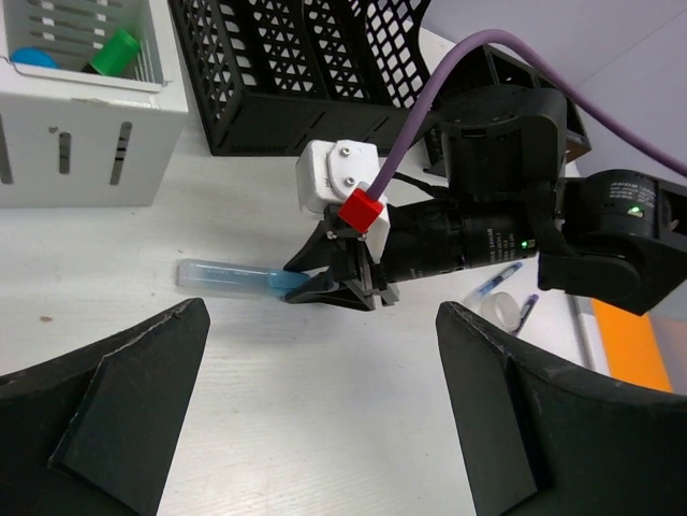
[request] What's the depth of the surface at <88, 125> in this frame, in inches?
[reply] 9.4 inches
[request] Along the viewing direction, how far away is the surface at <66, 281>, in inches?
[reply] 11.8 inches
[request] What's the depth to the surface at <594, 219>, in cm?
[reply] 24.6 centimeters
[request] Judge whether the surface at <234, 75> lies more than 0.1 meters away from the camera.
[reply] Yes
